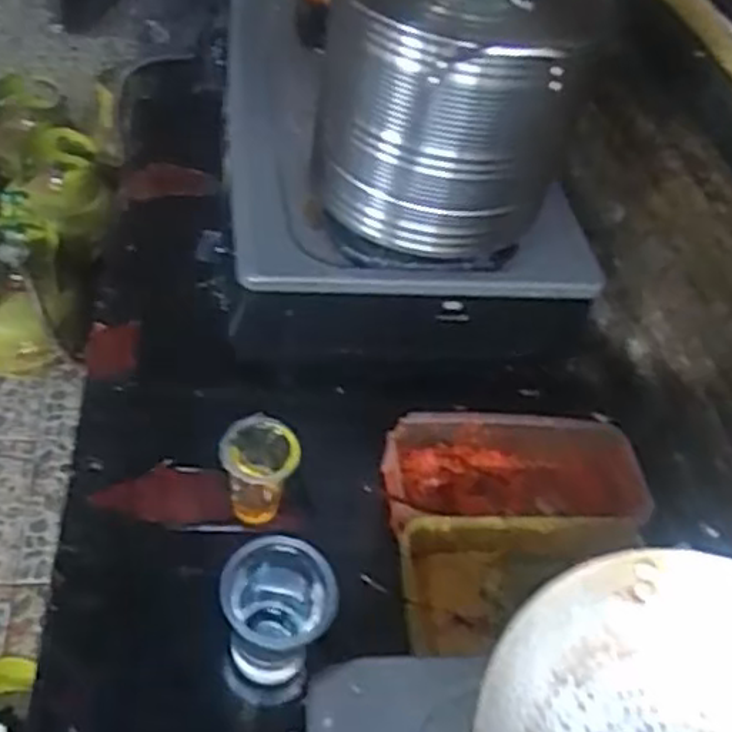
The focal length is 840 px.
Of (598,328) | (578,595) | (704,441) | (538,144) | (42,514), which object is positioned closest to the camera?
(578,595)

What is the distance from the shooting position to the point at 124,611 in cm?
78.2

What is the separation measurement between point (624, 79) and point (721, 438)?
1.511 feet

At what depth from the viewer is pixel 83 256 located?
1701 millimetres

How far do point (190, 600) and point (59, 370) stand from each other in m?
1.020

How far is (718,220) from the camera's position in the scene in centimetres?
91.3

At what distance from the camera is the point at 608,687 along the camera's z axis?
58.7 centimetres

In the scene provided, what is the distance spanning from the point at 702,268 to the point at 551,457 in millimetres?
269

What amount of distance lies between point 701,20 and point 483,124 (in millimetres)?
327

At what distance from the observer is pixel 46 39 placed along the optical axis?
7.943 ft

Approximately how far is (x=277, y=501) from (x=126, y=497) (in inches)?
6.04

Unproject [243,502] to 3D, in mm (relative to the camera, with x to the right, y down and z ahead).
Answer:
(-123, 133, 847)

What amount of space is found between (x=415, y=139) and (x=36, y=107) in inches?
58.38

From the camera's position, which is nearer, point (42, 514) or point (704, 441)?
point (704, 441)

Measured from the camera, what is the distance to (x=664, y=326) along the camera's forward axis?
40.42 inches

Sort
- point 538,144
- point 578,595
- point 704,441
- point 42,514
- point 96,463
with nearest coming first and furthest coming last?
point 578,595, point 538,144, point 96,463, point 704,441, point 42,514

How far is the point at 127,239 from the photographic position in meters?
1.099

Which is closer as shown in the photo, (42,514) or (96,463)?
(96,463)

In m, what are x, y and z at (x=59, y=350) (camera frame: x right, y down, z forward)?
(-0.590, -0.031, 1.584)

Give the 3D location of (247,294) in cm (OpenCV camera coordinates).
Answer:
(-12.6, -7.6, 87.8)

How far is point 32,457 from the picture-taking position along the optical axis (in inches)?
61.49

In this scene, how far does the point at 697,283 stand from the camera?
3.193 ft
